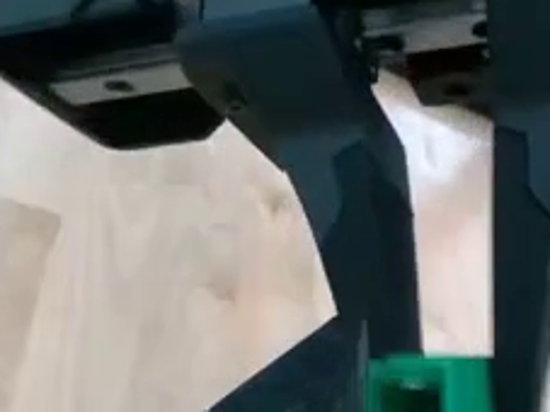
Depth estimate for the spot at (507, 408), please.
12.0 centimetres

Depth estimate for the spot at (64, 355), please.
35.9 centimetres

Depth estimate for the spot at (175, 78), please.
17.9 centimetres

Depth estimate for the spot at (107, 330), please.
37.7 centimetres

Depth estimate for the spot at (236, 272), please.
43.9 centimetres

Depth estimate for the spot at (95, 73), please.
17.8 centimetres

